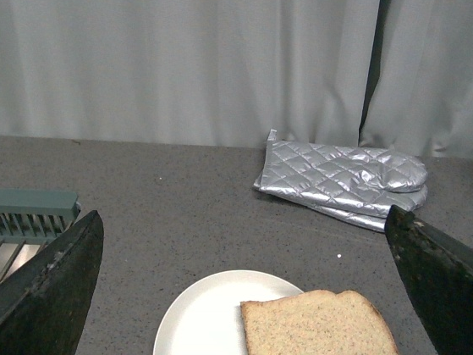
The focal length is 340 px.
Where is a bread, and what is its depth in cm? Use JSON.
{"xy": [319, 321], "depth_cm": 33.7}
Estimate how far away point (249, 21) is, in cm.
53.7
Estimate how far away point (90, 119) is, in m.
0.651
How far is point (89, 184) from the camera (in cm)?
55.4
